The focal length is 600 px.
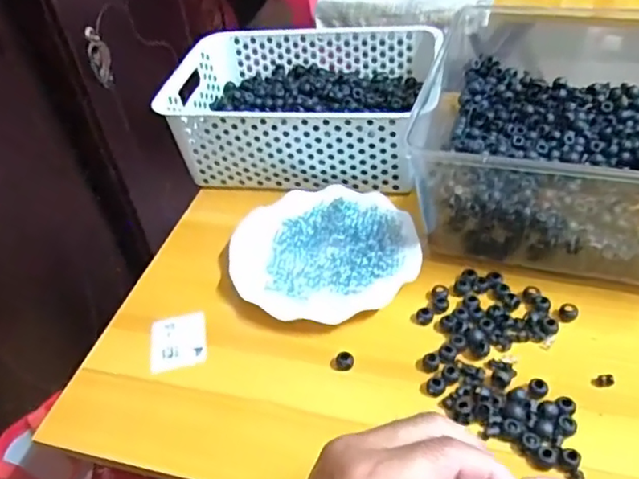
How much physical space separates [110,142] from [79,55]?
14.7 cm

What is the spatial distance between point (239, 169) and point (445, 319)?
29.5 centimetres

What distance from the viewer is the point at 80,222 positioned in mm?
926

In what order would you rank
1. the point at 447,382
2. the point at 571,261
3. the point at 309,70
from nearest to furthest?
the point at 447,382 → the point at 571,261 → the point at 309,70

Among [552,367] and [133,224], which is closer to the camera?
[552,367]

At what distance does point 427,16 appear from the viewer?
1.042 meters

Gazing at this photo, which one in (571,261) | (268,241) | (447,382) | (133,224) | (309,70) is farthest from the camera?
(133,224)

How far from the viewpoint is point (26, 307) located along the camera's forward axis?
875 millimetres

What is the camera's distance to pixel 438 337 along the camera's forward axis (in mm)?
534

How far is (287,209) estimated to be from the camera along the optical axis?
65.7 cm

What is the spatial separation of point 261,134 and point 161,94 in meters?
0.135

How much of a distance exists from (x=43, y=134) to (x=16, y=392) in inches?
14.69

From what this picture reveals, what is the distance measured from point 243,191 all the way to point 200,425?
298 millimetres

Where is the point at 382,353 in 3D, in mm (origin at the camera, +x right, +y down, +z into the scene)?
(55, 99, 527)

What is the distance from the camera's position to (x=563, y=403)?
0.462 meters

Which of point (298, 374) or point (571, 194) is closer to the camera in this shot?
point (298, 374)

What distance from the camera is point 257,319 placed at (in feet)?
1.825

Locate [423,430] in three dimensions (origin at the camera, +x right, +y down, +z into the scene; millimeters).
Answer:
(52, 95, 301)

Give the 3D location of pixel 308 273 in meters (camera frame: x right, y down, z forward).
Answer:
(-0.011, 0.033, 0.592)

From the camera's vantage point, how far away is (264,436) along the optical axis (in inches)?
19.96

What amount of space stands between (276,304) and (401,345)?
4.65 inches

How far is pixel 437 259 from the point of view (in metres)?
0.621

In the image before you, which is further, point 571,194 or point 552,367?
point 571,194
